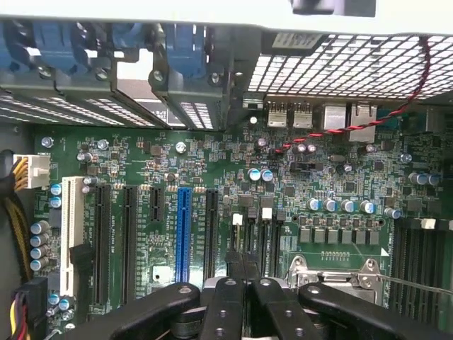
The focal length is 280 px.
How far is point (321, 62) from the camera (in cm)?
12.1
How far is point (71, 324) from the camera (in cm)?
21.4
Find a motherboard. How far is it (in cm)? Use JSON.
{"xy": [167, 201], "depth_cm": 21.1}
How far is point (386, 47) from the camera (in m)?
0.103
